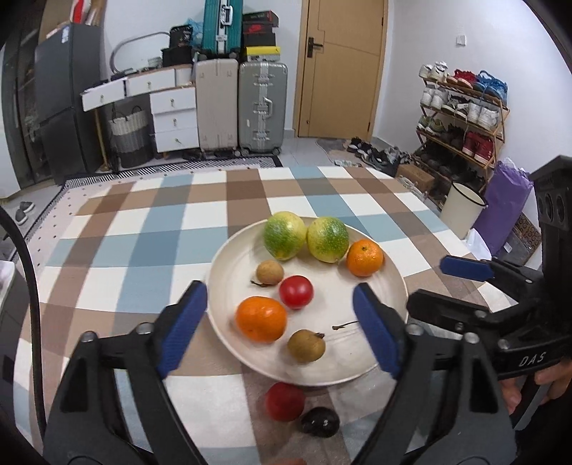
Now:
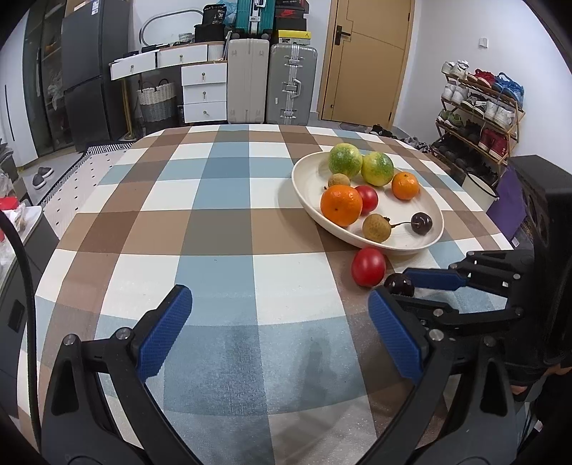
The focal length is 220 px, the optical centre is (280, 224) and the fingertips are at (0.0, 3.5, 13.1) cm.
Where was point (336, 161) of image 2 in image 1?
[269, 240]
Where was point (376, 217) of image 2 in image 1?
[304, 337]
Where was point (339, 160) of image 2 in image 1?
[271, 239]
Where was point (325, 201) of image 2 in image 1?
[241, 316]
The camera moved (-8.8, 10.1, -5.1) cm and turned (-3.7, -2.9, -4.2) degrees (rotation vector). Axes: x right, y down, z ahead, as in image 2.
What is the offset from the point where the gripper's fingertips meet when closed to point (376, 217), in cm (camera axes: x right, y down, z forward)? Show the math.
In image 1: (304, 337)
Lens distortion: too large to triangulate
Depth by eye: about 23.8 cm
Right of the camera: about 11.2 cm
Down from the camera: about -0.9 cm
Offset = (right, down, depth) - fingertips = (11.2, -0.9, 23.8) - (0.0, 3.5, 13.1) = (11.2, -4.4, 10.7) cm
Is that point where the fingertips would close? no
